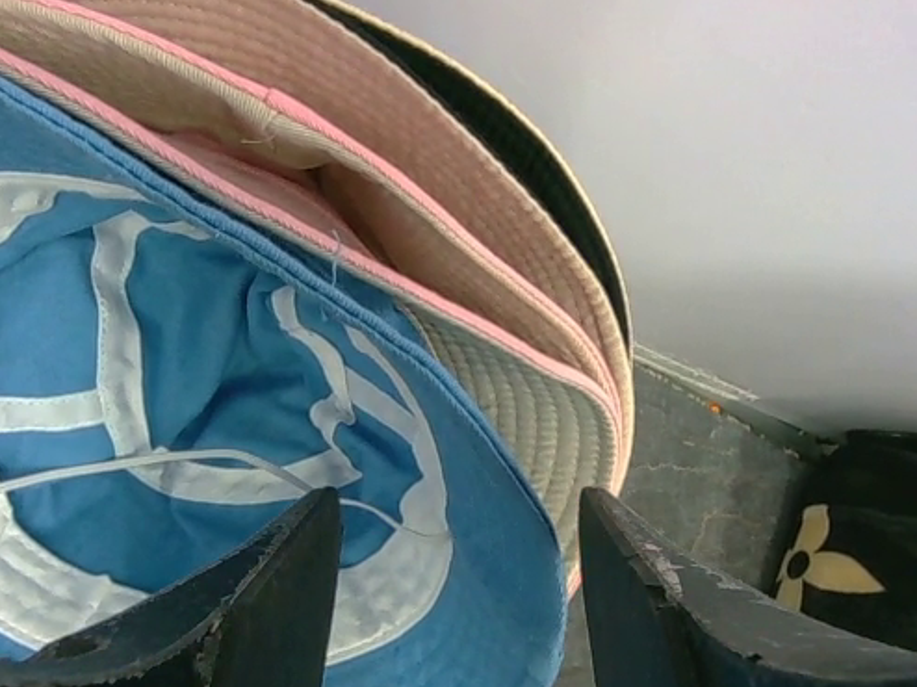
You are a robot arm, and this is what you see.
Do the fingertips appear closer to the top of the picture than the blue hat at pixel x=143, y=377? no
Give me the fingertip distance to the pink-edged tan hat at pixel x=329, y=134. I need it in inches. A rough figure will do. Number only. 3
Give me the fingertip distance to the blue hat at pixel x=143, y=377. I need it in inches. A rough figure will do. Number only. 6
